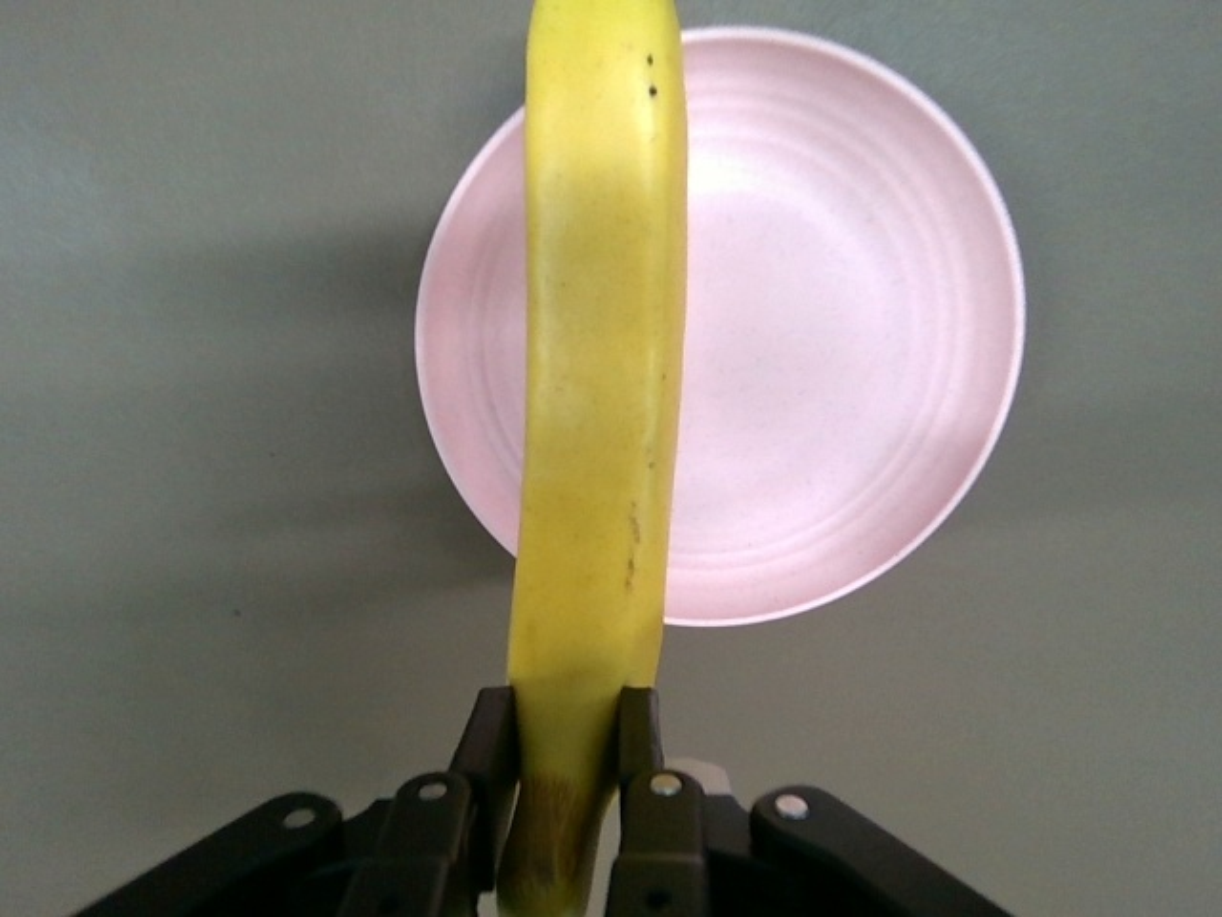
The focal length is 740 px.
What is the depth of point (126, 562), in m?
0.303
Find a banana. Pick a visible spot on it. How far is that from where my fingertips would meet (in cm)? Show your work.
Where the fingertips would meet: at (566, 730), depth ≈ 16.4 cm
Banana: at (604, 58), depth ≈ 13.9 cm
Ahead = object depth − fingertip depth = 13.9 − 16.4 = -2.5 cm
Right of the fingertips ≈ 0.9 cm
Down from the fingertips ≈ -13.6 cm
Total distance = √(ahead² + right² + down²) = √((-2.5)² + 0.9² + (-13.6)²) = 13.9 cm
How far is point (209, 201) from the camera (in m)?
0.251
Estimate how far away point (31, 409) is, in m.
0.280
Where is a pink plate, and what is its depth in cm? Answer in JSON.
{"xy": [854, 352], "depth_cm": 25.7}
